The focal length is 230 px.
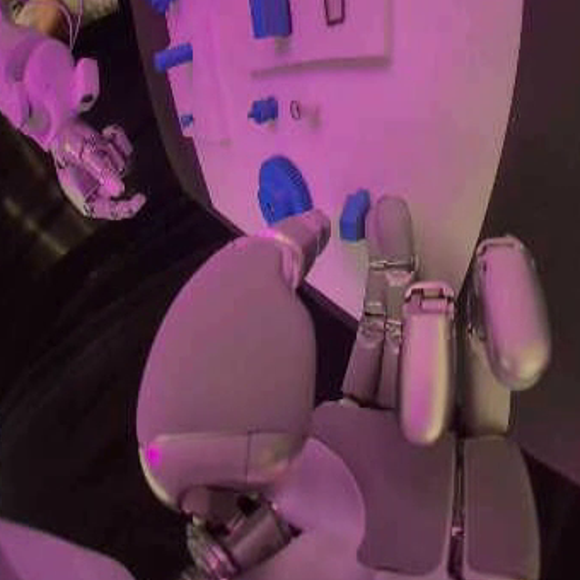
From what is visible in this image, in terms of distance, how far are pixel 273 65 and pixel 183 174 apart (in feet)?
1.505

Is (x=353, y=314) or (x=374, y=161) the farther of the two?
(x=353, y=314)

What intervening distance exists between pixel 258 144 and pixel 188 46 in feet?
0.380

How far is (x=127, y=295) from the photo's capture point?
3.223 feet

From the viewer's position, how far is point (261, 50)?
11.9 cm

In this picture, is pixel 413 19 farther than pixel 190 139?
No

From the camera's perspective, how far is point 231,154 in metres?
0.243

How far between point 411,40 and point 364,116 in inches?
1.58

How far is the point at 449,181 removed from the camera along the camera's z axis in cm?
8.0

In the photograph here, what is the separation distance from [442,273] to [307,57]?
0.117m

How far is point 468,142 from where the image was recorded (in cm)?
6.5

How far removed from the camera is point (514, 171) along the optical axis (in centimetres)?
5.5

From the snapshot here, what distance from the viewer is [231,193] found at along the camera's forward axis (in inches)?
11.90

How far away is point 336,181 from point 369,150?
0.033 meters

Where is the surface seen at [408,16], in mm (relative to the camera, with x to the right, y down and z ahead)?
(41, -84, 56)

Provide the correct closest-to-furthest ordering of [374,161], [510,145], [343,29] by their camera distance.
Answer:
[510,145] < [343,29] < [374,161]

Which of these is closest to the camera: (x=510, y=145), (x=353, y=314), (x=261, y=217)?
(x=510, y=145)

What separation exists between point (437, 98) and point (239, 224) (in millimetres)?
293

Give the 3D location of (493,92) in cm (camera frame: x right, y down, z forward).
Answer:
(6.8, -5.5, 4.8)

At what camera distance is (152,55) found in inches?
12.90

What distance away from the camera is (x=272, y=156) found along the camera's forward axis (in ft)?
0.593

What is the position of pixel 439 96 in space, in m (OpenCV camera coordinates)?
(0.056, -0.060, 0.065)
